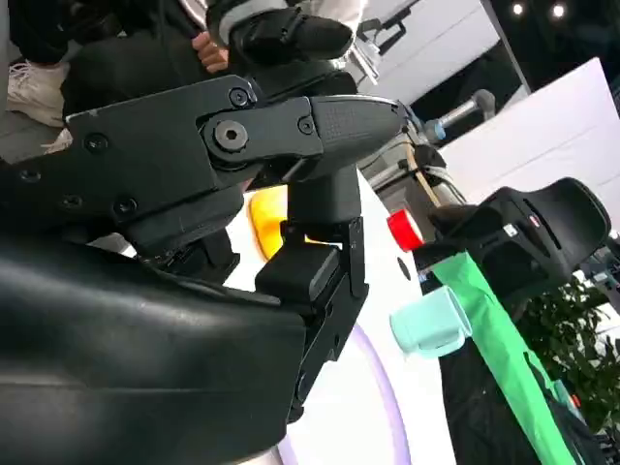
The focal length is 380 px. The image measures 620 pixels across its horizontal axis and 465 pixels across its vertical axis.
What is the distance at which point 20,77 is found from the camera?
811 mm

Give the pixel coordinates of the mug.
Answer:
[432,324]
